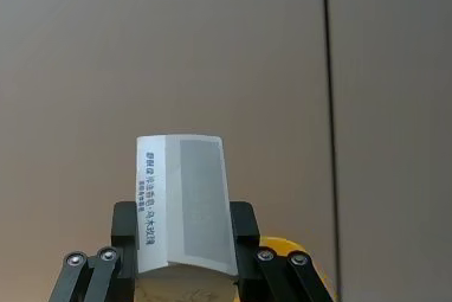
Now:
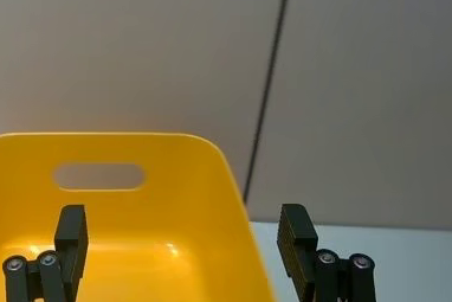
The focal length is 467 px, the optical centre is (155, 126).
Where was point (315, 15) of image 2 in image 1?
[362, 112]
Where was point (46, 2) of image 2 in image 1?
[131, 140]
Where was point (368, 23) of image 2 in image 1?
[413, 109]
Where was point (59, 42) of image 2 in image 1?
hidden
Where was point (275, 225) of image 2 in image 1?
out of view
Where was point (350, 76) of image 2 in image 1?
[411, 159]
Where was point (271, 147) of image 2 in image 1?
[352, 237]
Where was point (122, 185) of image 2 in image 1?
hidden
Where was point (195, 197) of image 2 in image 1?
hidden
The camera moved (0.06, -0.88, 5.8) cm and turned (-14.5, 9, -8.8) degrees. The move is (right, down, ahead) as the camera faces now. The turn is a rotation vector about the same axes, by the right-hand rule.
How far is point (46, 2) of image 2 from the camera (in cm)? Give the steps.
In image 1: (131, 140)
Lens distortion: small
Without the rotation = (131, 140) rotated by (14.5, -9, 8.8) degrees = (62, 9)
Shift in x = 62 − 46 = 16 px
Pixels from centre = 62 − 155 = -93 px
Depth = (focal length × move right − pixels from centre × move ahead) ÷ shift = (467 × 0.06 − (-93) × 5.8) ÷ 16 = (28.02 − (-539.4)) ÷ 16 = 567.42 ÷ 16 = 35.5 cm
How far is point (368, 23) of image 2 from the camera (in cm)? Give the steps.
In image 1: (413, 109)
Lens distortion: small
Without the rotation = (413, 109) rotated by (14.5, -9, 8.8) degrees = (339, 26)
Shift in x = 339 − 368 = -29 px
Pixels from centre = 339 − 155 = 184 px
Depth = (focal length × move right − pixels from centre × move ahead) ÷ shift = (467 × 0.06 − 184 × 5.8) ÷ (-29) = (28.02 − 1067.2) ÷ (-29) = -1039.18 ÷ (-29) = 35.8 cm
